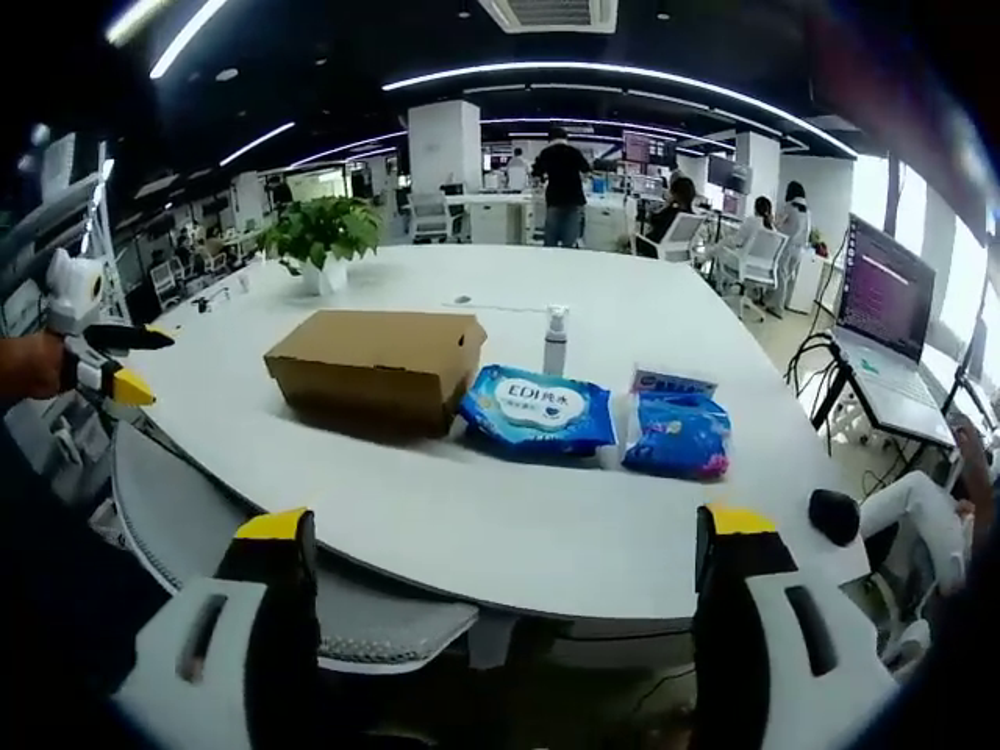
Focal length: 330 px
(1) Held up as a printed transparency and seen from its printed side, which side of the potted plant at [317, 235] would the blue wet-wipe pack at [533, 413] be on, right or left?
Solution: Right
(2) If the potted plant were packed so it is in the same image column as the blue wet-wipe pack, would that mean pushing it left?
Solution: No
